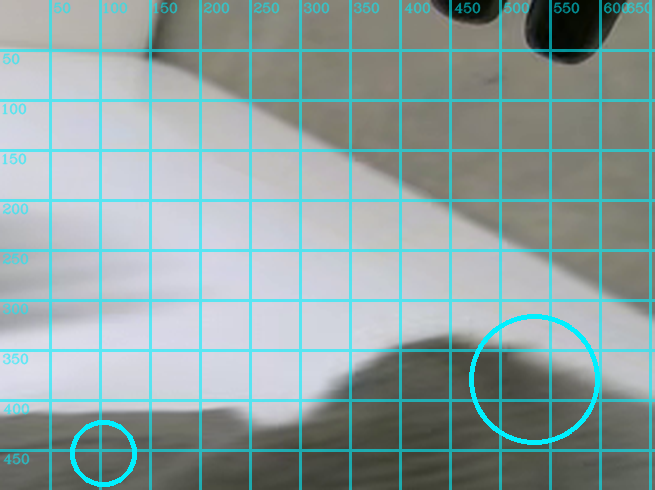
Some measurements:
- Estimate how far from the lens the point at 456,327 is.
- 49.8 cm
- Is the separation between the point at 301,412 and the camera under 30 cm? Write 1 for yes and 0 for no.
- 0
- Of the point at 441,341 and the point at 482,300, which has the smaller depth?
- the point at 441,341
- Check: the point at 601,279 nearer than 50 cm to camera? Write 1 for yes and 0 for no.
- 0
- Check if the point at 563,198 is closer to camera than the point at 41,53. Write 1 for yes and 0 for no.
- 1
